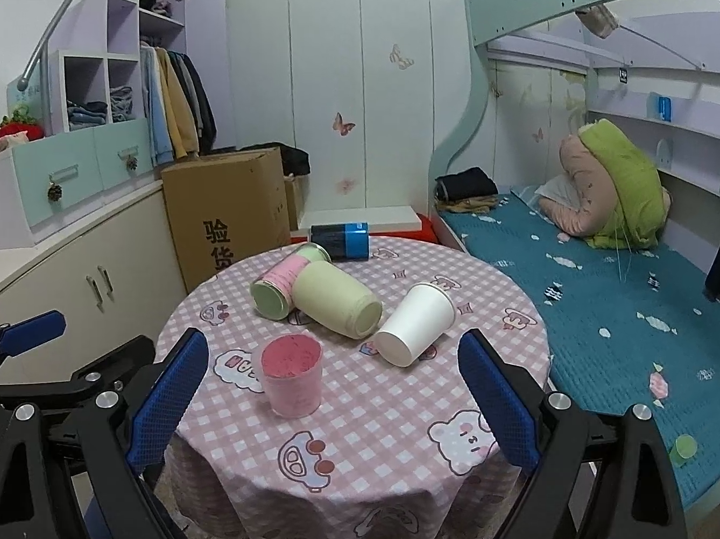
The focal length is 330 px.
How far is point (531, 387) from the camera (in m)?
0.074
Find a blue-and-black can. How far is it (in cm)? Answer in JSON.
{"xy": [347, 242], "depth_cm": 60.2}
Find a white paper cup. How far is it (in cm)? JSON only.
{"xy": [425, 313], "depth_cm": 36.1}
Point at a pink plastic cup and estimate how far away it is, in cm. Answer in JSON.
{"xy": [290, 361], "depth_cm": 29.8}
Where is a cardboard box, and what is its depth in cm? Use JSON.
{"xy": [296, 201], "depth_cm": 170.3}
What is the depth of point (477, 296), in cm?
47.5
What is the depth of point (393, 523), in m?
0.232
